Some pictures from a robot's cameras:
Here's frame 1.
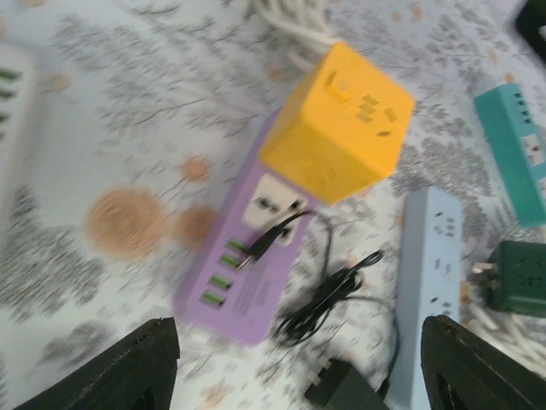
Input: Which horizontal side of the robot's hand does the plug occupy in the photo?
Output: right
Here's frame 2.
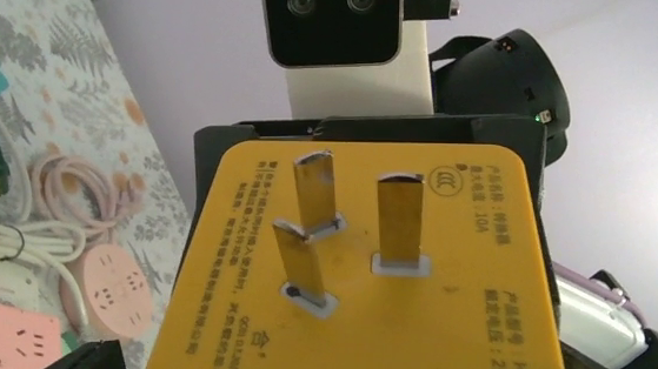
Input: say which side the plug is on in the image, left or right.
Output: left
